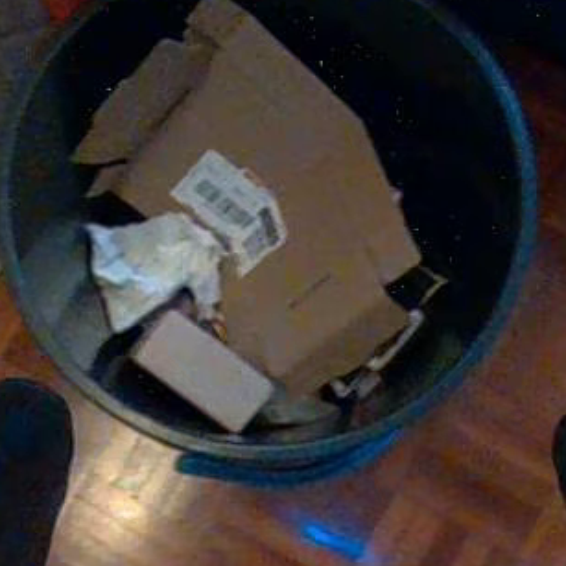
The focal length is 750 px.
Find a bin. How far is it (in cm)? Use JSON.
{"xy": [430, 91], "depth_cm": 46.9}
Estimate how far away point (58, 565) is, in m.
0.715
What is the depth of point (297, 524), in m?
0.699
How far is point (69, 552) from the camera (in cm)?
72.3
